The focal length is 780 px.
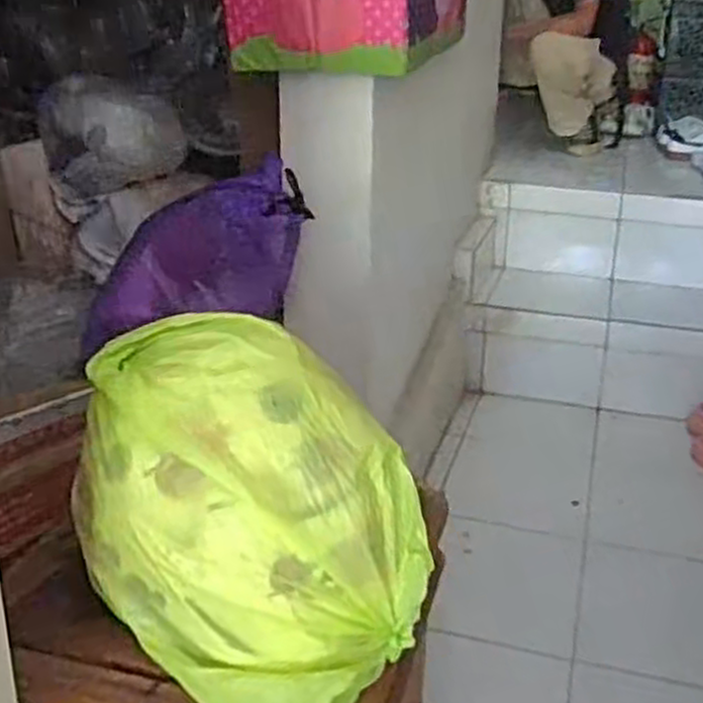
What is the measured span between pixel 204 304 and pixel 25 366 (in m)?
0.224

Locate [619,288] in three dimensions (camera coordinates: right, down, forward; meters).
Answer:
(0.554, -0.132, 1.545)

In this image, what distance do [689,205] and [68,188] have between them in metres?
1.152

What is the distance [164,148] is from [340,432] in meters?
0.877

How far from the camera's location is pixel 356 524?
60.1 cm

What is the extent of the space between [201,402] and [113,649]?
21.8cm

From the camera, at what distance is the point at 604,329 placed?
151.5 cm

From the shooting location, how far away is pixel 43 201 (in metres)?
1.357

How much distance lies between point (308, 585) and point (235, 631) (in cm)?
5.7

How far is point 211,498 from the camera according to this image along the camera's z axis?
0.572 m

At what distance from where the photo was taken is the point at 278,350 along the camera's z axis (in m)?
0.630

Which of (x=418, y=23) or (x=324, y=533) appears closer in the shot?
(x=324, y=533)

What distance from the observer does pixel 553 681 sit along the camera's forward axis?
118.4cm

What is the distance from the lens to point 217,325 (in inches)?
25.44

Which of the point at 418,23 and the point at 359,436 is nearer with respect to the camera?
the point at 359,436

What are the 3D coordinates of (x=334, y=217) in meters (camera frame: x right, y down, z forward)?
(-0.019, -0.195, 1.116)

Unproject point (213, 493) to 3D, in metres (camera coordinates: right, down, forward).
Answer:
(-0.091, 0.095, 0.571)

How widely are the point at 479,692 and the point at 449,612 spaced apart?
167mm

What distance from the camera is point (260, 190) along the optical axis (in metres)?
1.063

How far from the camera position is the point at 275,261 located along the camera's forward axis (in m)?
1.031
